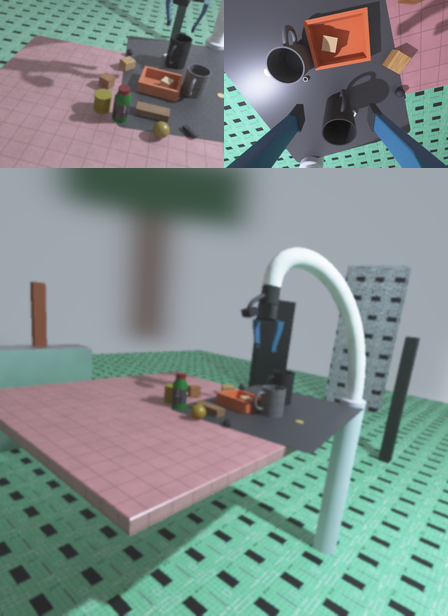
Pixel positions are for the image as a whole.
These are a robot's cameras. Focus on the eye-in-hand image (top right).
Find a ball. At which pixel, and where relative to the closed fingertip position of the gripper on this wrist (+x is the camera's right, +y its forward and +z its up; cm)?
[399,92], offset (17.0, 17.3, 0.7)

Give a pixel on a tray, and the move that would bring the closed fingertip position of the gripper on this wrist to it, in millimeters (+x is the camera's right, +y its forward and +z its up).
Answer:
(347, 36), offset (28, 140, 143)

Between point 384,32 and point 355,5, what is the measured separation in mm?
88

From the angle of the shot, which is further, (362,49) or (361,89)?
(361,89)

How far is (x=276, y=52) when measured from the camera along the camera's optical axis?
0.22 m

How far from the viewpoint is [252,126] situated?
117.2 cm

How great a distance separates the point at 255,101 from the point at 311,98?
0.557ft

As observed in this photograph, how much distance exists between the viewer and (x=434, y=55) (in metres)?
0.28

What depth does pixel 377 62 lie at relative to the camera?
0.935 feet

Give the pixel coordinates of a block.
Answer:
(329, 43)

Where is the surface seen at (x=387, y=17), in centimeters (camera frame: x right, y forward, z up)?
(11.7, 24.7, 14.9)

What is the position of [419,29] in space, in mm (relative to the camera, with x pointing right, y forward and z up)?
(195, 256, 127)

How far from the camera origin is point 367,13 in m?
0.21

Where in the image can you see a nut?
(305,80)

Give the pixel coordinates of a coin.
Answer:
(266,72)

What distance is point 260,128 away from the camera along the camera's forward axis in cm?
118.0

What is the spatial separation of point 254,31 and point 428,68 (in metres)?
0.45

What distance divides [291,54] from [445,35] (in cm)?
37.0

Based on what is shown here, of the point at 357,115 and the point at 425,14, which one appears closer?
the point at 425,14

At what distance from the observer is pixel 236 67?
0.29 m

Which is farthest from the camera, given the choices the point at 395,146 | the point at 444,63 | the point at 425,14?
the point at 444,63

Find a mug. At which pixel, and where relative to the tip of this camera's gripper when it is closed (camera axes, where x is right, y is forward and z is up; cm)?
[339,127], offset (0.8, 17.3, -8.5)

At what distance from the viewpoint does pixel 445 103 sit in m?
1.05
